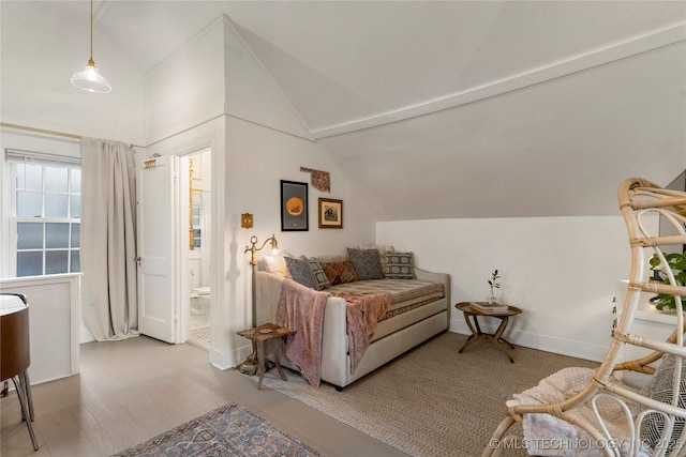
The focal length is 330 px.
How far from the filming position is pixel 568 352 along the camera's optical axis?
3.46 m

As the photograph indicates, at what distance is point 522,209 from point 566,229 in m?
0.47

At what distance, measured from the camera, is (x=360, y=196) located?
4789 millimetres

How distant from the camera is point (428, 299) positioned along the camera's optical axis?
386cm

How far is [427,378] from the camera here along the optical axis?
287 centimetres

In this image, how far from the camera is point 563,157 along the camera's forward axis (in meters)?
2.99

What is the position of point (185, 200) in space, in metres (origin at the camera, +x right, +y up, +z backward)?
(-1.81, 0.32, -3.82)

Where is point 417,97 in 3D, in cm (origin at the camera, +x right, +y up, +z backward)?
(72, 126, -318)

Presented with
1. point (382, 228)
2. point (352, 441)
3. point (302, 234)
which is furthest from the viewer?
point (382, 228)

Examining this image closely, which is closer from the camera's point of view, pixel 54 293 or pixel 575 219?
pixel 54 293

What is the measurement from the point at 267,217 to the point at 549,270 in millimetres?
3125

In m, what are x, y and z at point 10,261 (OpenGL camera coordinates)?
(-3.38, -0.34, -3.36)

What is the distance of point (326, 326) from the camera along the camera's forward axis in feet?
8.95

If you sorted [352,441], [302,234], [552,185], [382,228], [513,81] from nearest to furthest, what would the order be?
1. [352,441]
2. [513,81]
3. [552,185]
4. [302,234]
5. [382,228]

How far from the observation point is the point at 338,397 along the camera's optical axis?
100 inches

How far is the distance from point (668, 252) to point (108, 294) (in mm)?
5686

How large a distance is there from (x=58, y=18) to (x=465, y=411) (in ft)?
17.6

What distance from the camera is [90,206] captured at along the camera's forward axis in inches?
147

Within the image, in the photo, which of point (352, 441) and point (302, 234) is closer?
point (352, 441)

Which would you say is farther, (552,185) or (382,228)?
(382,228)

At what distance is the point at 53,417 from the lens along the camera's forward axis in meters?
2.26

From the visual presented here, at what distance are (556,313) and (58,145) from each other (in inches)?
225

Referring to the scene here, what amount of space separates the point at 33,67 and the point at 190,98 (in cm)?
157
